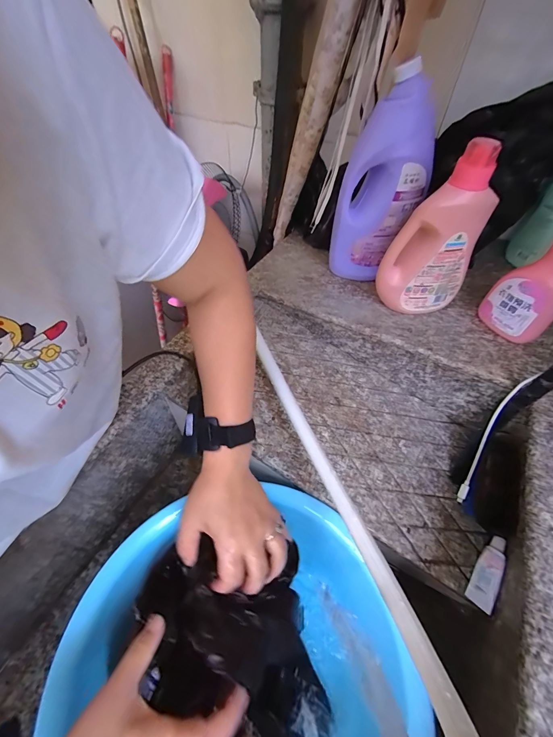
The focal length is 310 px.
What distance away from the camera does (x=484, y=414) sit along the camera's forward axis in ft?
1.64

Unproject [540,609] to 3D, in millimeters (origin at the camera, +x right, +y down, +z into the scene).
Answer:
(234, 214, 277)

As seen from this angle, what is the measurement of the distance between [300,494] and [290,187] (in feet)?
1.88

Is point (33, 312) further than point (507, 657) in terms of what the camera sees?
No

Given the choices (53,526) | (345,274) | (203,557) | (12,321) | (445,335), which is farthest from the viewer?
(345,274)

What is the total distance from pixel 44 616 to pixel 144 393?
1.106 ft

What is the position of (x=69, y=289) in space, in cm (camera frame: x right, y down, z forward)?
(-12.3, -4.7, 18.5)

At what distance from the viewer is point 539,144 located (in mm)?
477

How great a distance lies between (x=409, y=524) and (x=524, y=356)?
11.98 inches

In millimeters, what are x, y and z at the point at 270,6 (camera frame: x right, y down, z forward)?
(-11, -617, 533)

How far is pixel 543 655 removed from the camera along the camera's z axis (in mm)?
257

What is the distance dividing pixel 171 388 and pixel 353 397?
0.29 m

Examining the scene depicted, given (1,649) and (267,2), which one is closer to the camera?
(1,649)

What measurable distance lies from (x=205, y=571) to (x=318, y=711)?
0.22m

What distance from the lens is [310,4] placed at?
552 millimetres

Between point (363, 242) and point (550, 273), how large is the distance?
10.19 inches

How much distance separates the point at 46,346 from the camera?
0.613 feet

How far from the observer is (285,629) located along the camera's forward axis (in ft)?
1.06

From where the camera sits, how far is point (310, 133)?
54.4 cm

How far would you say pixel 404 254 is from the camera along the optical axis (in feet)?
1.54

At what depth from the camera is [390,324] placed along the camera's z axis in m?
0.51

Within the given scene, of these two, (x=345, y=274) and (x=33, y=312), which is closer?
(x=33, y=312)

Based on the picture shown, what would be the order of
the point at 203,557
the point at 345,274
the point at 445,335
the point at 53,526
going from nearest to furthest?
1. the point at 203,557
2. the point at 53,526
3. the point at 445,335
4. the point at 345,274
